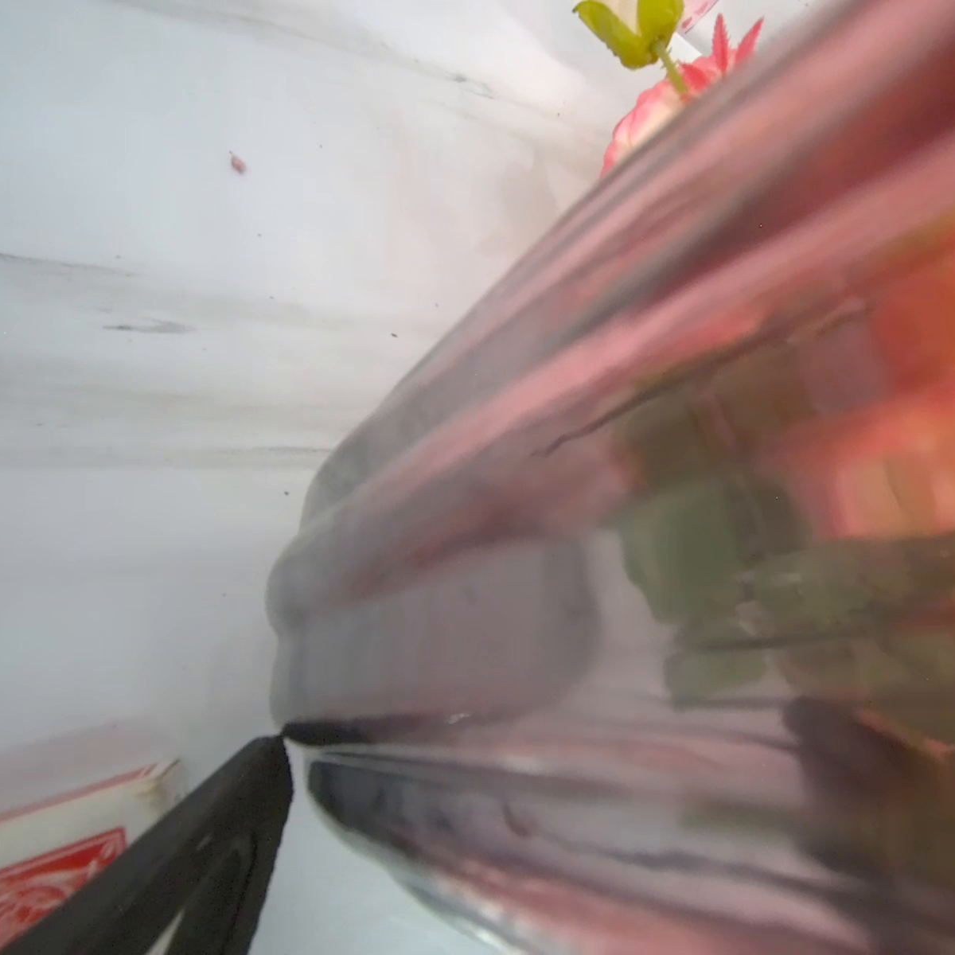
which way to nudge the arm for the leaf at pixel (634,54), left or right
Right, I think.
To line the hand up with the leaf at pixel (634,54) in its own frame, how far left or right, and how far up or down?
Move the gripper 1.1 in to the right and 4.8 in up.
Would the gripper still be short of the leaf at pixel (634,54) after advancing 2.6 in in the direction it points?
yes
